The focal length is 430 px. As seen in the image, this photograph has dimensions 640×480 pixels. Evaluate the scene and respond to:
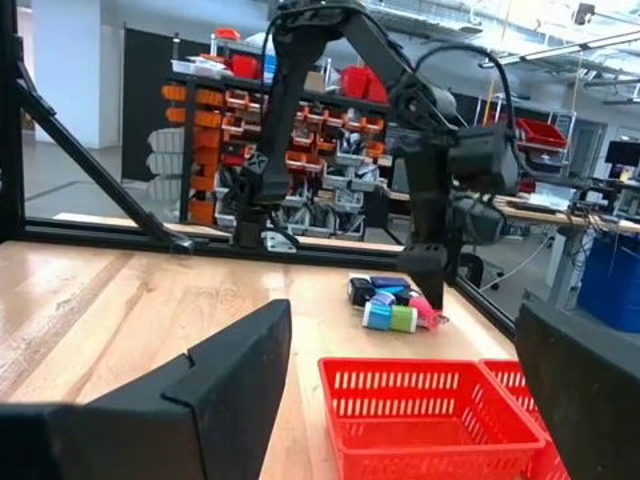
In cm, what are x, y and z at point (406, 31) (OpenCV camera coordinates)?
(94.2, -226.9, 463.9)

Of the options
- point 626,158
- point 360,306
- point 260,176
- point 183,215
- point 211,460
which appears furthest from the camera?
point 626,158

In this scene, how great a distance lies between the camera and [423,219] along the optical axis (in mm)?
533

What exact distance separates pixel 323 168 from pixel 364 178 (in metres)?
0.23

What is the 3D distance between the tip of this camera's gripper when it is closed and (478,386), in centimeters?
30.2

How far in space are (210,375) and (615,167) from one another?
547.4 centimetres

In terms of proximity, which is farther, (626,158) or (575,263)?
(626,158)

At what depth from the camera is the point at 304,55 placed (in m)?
0.63

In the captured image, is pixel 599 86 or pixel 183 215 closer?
pixel 183 215

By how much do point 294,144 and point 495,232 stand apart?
1.87 meters

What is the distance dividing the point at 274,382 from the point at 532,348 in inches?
2.24

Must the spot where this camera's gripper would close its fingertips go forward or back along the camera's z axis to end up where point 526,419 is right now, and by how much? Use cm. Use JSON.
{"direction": "forward", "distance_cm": 20.3}

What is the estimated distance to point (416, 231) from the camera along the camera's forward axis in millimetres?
537

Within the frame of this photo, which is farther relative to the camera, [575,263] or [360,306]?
[575,263]

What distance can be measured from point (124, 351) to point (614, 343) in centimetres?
45.0

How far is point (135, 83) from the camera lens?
3.82m

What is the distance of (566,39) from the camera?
4.27 metres

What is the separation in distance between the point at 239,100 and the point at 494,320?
1982mm

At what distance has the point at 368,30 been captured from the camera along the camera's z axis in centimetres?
54.6

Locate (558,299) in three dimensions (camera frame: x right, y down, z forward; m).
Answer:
(1.667, 0.416, 2.881)

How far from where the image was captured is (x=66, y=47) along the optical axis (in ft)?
15.38

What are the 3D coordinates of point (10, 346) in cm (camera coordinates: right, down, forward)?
(-28.8, 9.9, 42.9)

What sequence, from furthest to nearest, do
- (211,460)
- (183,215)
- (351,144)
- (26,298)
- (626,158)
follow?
(626,158)
(183,215)
(351,144)
(26,298)
(211,460)

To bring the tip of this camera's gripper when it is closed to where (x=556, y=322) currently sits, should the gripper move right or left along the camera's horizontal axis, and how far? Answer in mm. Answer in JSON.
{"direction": "right", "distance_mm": 28}

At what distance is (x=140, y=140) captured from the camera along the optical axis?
3.95m

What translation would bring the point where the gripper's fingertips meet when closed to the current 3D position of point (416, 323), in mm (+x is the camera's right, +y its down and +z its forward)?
(112, 94, 470)

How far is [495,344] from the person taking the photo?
0.55 metres
